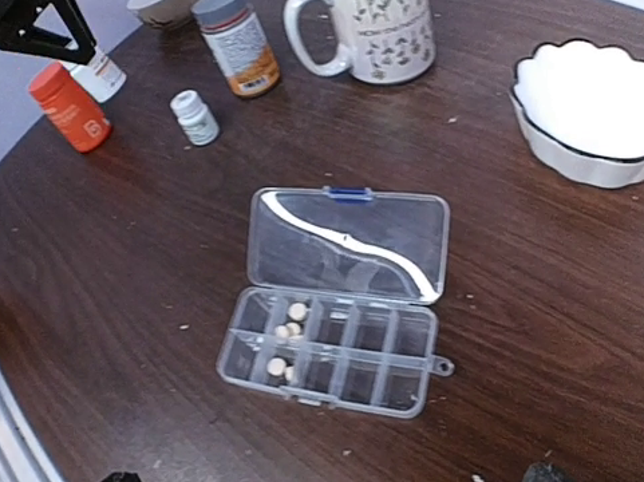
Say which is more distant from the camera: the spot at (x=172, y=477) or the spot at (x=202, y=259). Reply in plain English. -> The farther one is the spot at (x=202, y=259).
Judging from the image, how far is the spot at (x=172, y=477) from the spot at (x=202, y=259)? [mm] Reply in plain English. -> 166 millimeters
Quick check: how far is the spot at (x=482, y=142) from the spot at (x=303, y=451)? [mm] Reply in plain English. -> Around 260 millimeters, point to point.
